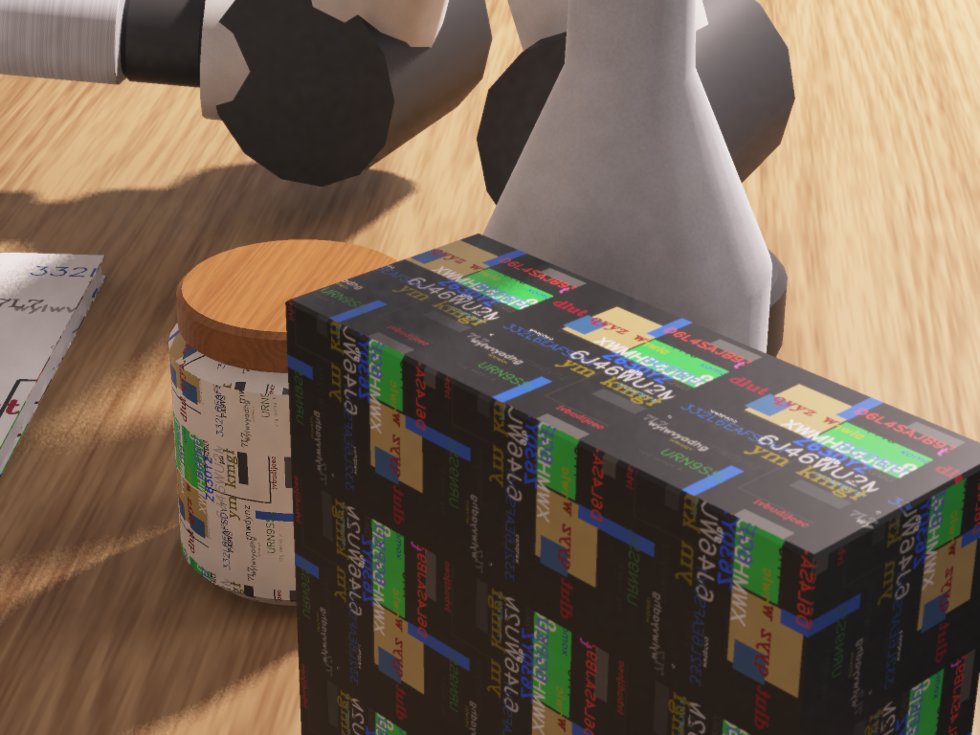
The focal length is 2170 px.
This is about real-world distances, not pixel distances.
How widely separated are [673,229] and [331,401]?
0.10m

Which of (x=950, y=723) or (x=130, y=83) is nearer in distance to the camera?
(x=950, y=723)

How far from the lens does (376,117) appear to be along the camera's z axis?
3.311 feet

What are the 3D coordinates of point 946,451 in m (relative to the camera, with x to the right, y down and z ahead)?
(0.086, 0.016, 0.411)

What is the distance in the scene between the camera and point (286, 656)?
72.3cm

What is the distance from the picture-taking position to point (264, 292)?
733mm

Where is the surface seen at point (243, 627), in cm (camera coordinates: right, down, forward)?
(-8.4, 8.8, 73.8)

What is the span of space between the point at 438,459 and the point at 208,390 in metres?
0.28

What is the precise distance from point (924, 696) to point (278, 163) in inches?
26.38

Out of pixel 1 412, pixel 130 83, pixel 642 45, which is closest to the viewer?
pixel 642 45

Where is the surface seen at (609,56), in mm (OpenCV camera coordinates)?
(28, -74, 516)

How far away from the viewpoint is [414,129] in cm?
105.4

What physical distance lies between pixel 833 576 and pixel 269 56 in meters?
0.69

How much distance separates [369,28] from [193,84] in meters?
0.11

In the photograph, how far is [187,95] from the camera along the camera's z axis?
1.24 meters

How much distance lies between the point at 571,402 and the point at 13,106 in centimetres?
85.1

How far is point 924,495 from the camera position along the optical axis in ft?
1.30

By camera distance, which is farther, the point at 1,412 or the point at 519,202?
the point at 1,412

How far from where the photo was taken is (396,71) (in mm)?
1004

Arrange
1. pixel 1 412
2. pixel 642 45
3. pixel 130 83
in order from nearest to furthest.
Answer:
pixel 642 45
pixel 1 412
pixel 130 83

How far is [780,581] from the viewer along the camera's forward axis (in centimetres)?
38.3

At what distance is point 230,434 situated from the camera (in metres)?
0.72
